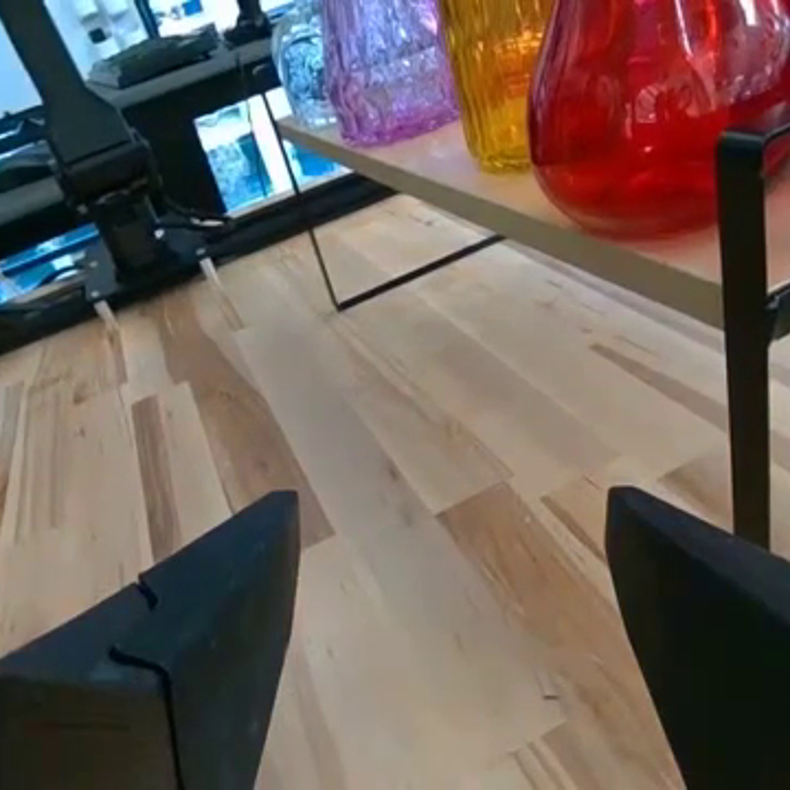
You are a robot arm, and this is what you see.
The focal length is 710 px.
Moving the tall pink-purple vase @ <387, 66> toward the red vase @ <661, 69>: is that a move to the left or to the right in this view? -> Right.
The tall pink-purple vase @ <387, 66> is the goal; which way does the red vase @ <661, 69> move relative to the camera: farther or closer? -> Farther.
